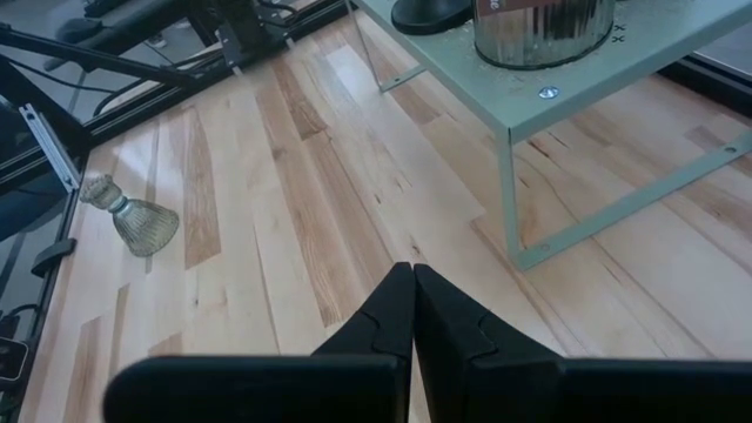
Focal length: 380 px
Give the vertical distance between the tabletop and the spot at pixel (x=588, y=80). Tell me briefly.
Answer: Its height is 149mm.
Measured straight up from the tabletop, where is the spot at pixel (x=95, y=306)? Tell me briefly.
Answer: It's 0mm up.
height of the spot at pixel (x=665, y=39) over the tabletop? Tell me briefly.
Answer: Its height is 148mm.
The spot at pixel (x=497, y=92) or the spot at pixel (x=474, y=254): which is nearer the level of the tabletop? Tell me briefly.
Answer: It's the spot at pixel (x=474, y=254).
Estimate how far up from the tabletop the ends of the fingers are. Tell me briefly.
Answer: I'd estimate 190mm.
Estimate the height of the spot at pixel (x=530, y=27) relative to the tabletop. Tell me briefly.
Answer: Its height is 173mm.
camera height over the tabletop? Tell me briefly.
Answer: The camera is at 285mm.
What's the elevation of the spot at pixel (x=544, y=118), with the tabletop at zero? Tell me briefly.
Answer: It's 144mm up.
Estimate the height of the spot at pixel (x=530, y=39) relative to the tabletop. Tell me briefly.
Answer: It's 167mm up.
